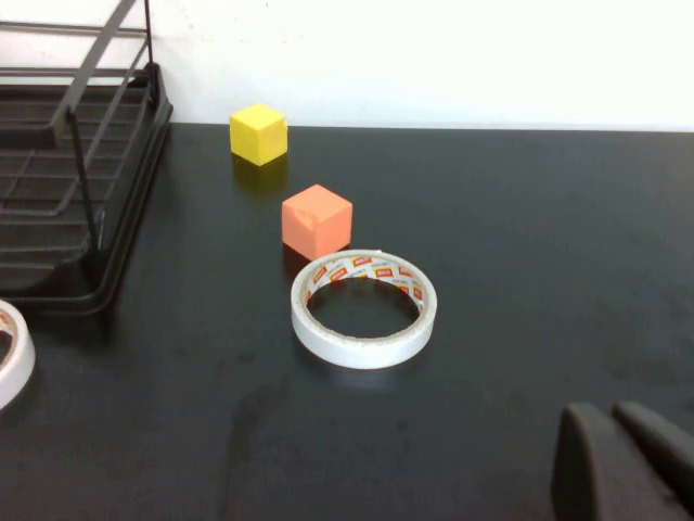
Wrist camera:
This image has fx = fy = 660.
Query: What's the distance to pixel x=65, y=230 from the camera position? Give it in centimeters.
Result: Its depth is about 47.0cm.
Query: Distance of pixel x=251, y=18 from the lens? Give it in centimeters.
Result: Around 62.4cm.
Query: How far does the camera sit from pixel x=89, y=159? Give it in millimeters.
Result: Close to 431mm.
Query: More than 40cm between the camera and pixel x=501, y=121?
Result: Yes
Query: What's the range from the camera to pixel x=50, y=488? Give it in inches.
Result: Estimated at 13.0in.
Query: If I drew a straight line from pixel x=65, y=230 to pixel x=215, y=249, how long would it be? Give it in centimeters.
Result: Estimated: 10.4cm.
